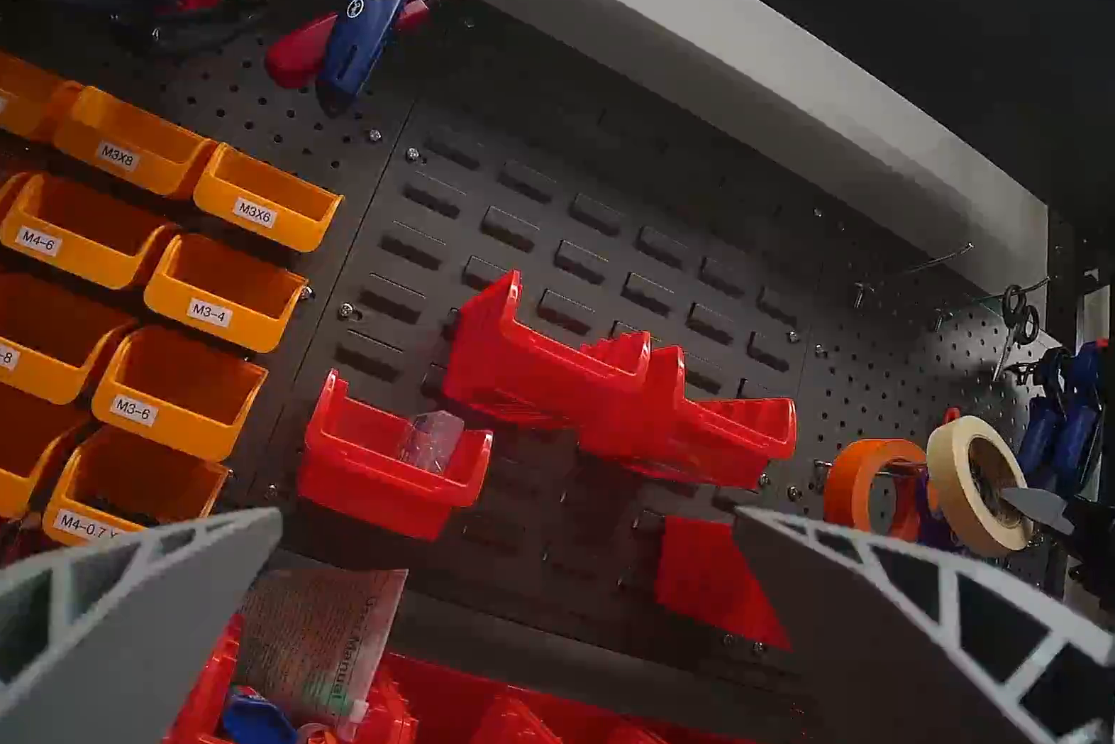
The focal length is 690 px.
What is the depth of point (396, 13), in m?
0.493
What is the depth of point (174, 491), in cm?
45.1
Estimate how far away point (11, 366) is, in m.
0.395
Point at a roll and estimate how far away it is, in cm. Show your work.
Position in the image: (969, 459)
Opposite edges: (951, 422), (1006, 554)
Size in pixels = sqrt((1006 - 951)**2 + (554 - 422)**2) = 143 px
Real size ~ 11.1 cm
Depth = focal length * real size / size in pixels = 690 * 11.1 / 143 = 53.6 cm
